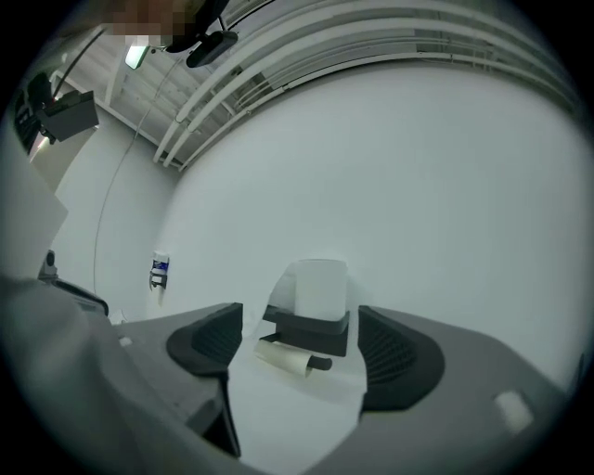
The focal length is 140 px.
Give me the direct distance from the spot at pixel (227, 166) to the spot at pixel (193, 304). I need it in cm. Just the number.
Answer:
81.1
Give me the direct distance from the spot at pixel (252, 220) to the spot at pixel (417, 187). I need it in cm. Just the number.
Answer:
48.3
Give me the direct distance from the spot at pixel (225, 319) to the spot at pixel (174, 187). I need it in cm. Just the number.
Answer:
265.0
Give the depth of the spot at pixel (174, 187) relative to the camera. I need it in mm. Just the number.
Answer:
1723
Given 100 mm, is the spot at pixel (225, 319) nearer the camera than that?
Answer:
yes
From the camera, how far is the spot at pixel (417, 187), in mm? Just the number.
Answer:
257
